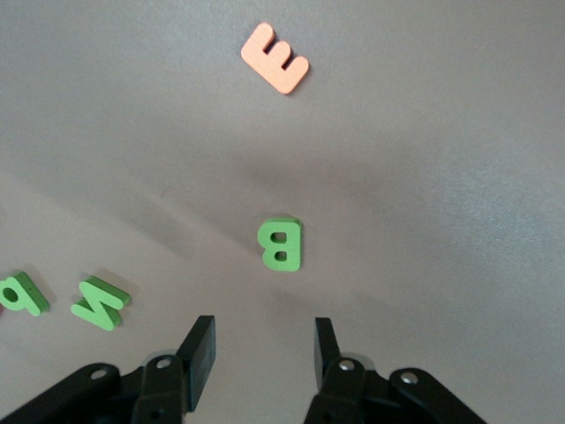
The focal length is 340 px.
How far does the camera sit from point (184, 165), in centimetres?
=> Depth: 19.9 centimetres.
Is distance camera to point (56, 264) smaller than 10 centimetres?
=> No.
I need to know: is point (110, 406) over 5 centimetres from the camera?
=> Yes.
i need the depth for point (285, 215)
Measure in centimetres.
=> 20.4 centimetres.
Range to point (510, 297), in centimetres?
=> 20.7 centimetres or so.
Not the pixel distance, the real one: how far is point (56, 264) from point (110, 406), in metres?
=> About 0.164 metres, straight-line.
